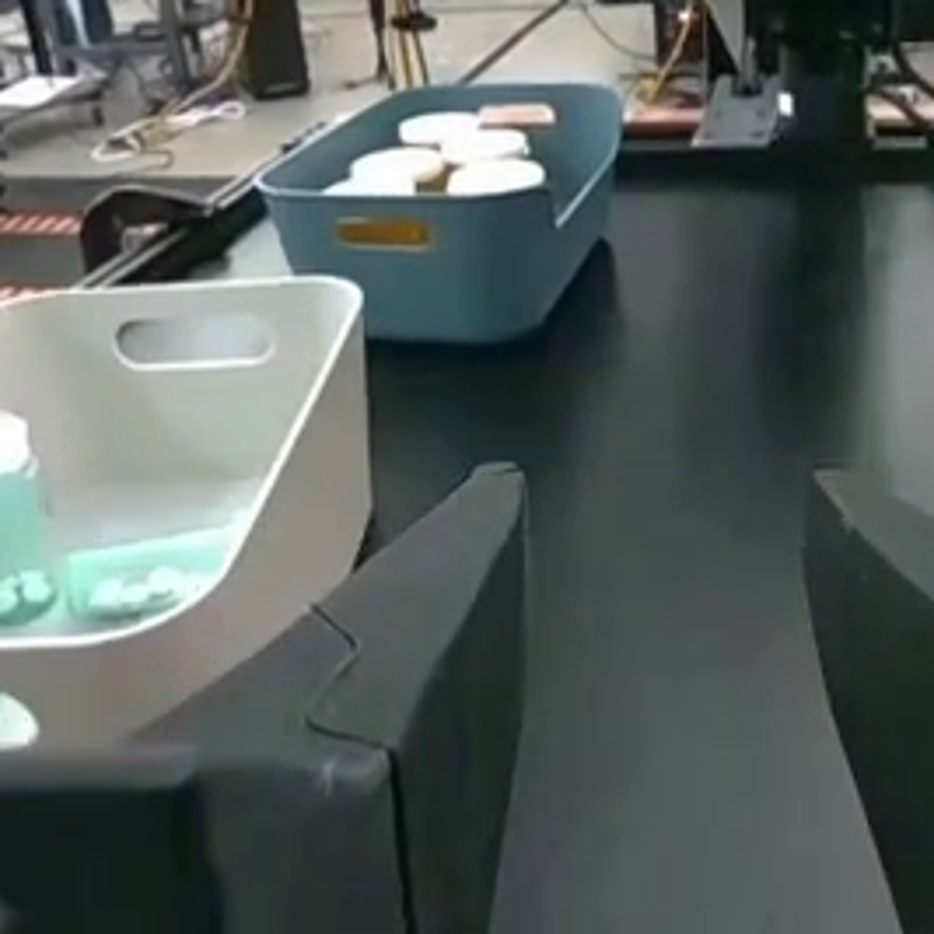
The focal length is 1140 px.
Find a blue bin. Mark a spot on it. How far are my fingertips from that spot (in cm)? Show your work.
Where the fingertips would meet: at (674, 516), depth ≈ 11.0 cm
Blue bin: at (463, 267), depth ≈ 50.7 cm
Forward = object depth − fingertip depth = 50.7 − 11.0 = 39.7 cm
Right of the fingertips ≈ -5.7 cm
Down from the fingertips ≈ -4.2 cm
Straight-line distance = √(forward² + right² + down²) = √(39.7² + (-5.7)² + (-4.2)²) = 40.3 cm
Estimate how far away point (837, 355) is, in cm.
47.4
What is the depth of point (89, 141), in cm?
341.7
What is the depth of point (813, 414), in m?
0.437
